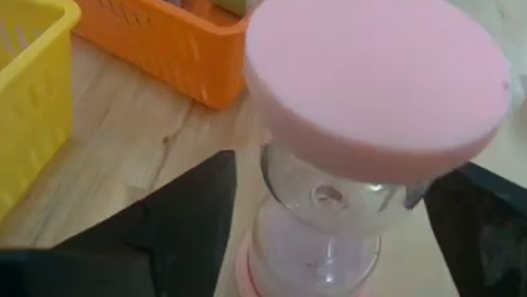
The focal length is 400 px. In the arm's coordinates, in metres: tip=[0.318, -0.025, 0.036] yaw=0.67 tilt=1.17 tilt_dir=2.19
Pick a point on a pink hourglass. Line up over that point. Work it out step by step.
Pink hourglass: at (377, 68)
Going straight down, the gripper lands at: (333, 167)
Offset right in the image ≈ -0.003 m
Offset up in the image ≈ -0.020 m (as if seen from straight overhead; perspective puts the point's pixel above the landing spot)
Image right, in the arm's axes = (cos(yaw), sin(yaw)) = (cos(0.67), sin(0.67)) = (0.784, 0.621)
Image up, in the arm's axes = (-sin(yaw), cos(yaw)) = (-0.621, 0.784)
Move = offset right * image right + offset up * image up = -0.003 * (0.784, 0.621) + (-0.020) * (-0.621, 0.784) = (0.010, -0.018) m
New position = tip + move = (0.318, -0.025) + (0.010, -0.018) = (0.328, -0.043) m
Length of the move = sqrt(0.010^2 + (-0.018)^2) = 0.021 m
Already lined up (within 0.02 m)? 0.021 >= 0.02, so no
